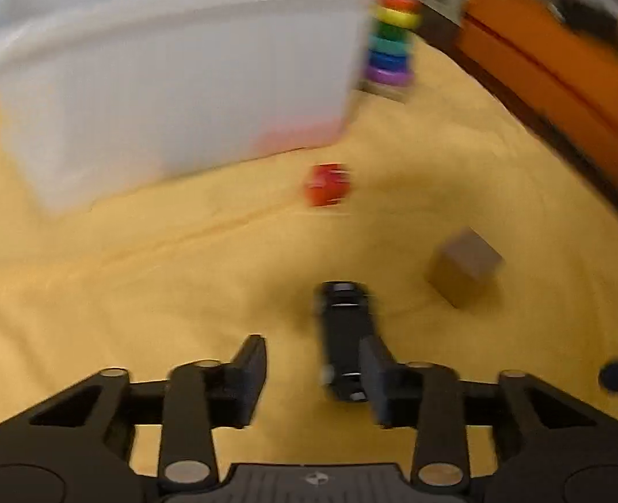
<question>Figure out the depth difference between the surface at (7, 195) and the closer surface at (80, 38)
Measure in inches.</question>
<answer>3 inches.</answer>
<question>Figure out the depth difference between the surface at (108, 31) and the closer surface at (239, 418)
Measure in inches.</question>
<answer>3 inches.</answer>
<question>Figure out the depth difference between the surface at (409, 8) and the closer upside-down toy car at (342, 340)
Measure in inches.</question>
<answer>6 inches.</answer>
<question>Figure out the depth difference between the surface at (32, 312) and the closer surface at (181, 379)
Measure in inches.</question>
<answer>4 inches.</answer>
